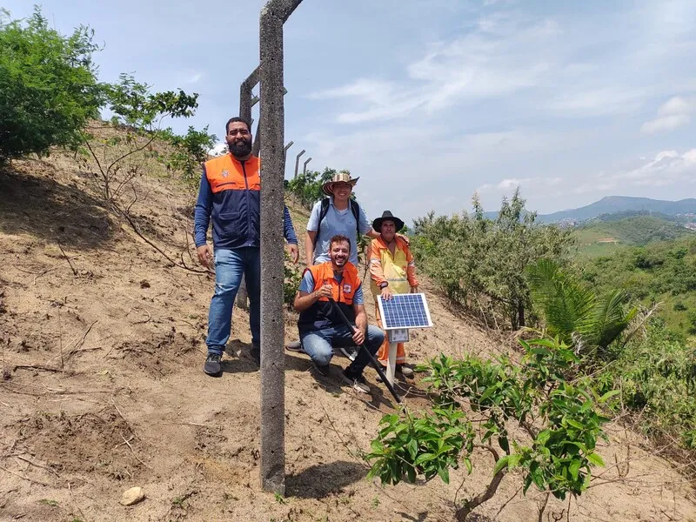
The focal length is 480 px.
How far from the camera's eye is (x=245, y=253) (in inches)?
151

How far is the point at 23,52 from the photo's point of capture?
16.2 feet

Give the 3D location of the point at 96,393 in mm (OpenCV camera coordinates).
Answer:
(-1652, 870, 3150)

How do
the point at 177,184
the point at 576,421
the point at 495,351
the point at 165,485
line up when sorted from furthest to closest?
1. the point at 177,184
2. the point at 495,351
3. the point at 165,485
4. the point at 576,421

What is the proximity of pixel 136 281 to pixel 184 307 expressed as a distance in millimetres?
585

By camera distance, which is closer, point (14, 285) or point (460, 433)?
point (460, 433)

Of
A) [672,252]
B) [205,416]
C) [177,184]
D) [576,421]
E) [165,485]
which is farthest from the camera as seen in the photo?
[672,252]

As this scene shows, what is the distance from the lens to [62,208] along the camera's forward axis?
18.6 ft

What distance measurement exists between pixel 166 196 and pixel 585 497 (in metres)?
7.43

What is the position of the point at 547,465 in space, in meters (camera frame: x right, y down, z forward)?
(0.94, 0.96, 2.27)

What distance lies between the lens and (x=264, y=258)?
2.68m

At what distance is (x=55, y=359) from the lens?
3.38 metres

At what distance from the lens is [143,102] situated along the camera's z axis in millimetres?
6223

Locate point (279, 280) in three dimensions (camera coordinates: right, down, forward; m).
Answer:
(-0.38, 0.11, 2.69)

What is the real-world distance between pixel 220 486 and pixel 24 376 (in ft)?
4.97

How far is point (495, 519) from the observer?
3379mm

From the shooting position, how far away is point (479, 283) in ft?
34.2

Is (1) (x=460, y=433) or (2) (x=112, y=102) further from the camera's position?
(2) (x=112, y=102)

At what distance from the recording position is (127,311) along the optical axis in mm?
4273

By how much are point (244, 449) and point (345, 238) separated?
6.20ft

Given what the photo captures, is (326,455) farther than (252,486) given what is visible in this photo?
Yes

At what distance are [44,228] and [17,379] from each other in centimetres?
260

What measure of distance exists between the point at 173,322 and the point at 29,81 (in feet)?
9.04
